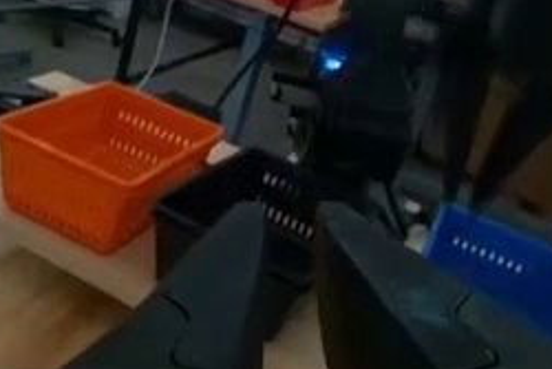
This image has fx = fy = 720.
Operator: How broad is the orange basket @ (131,140) in m? No need to be exact. Number only.
Robot: 0.12
